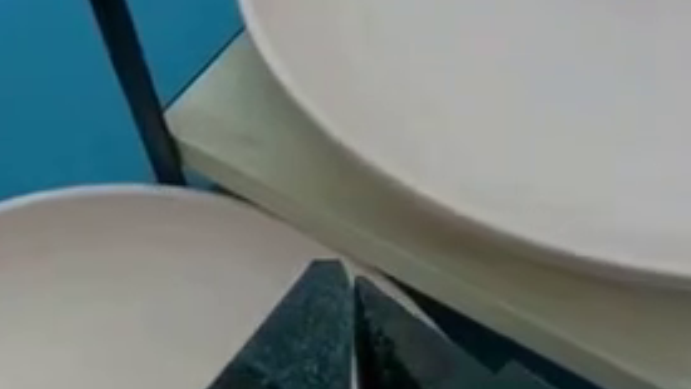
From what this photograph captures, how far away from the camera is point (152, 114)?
18.8 cm

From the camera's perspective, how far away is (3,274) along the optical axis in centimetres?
21.1

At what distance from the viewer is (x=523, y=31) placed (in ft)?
0.69

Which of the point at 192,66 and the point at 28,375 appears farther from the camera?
the point at 192,66

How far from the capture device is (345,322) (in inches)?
3.42

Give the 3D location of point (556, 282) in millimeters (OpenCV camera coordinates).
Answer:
(42, 18, 173)

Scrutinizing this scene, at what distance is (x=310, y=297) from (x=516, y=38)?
136mm

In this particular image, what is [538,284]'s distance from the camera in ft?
0.56

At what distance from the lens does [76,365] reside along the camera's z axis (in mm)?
203

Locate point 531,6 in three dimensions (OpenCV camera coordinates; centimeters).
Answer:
(4.8, -4.9, 21.7)

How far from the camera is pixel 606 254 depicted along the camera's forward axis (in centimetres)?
14.3

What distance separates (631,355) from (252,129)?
9.4 centimetres

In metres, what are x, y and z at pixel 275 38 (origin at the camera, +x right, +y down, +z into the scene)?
(-0.016, -0.035, 0.181)

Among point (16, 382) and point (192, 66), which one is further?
point (192, 66)

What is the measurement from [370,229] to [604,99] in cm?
6.7

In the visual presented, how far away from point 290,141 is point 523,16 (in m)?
0.07

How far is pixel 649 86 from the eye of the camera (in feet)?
0.66

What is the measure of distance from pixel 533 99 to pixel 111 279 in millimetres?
117

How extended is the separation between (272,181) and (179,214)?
3.9 cm

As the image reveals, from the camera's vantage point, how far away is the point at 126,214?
0.21 metres
